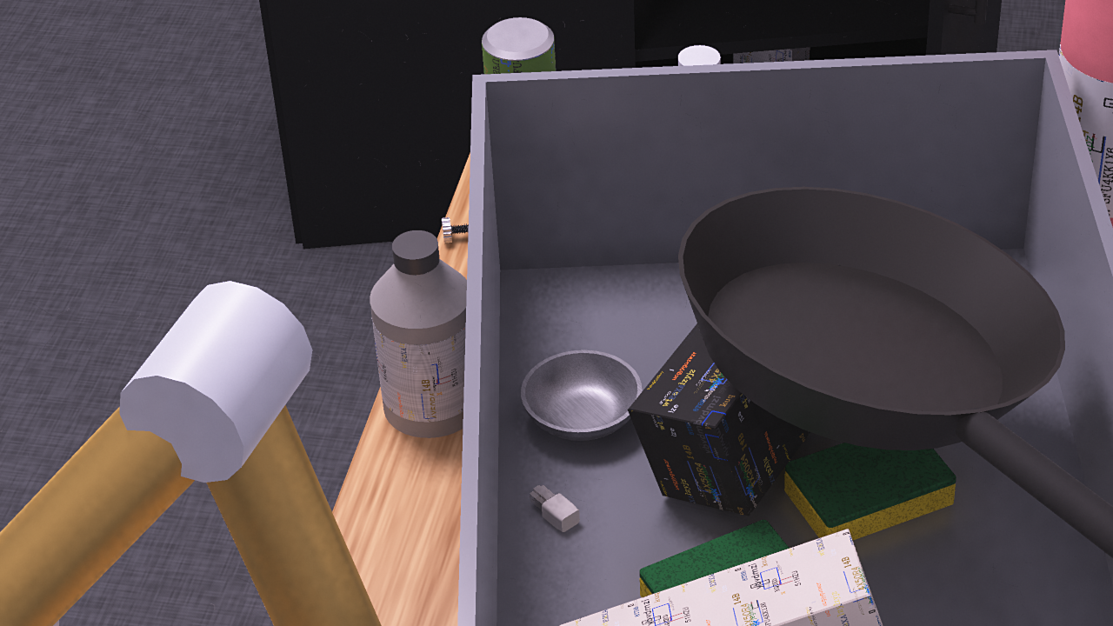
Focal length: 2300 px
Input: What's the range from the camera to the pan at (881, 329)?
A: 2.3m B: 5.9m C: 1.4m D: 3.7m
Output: C: 1.4m
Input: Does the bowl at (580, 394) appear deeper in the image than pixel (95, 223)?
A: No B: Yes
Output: A: No
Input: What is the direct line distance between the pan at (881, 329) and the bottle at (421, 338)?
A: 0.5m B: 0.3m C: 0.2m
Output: B: 0.3m
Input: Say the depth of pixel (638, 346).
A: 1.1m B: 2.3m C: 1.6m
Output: C: 1.6m
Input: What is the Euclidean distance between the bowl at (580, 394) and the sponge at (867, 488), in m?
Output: 0.2m
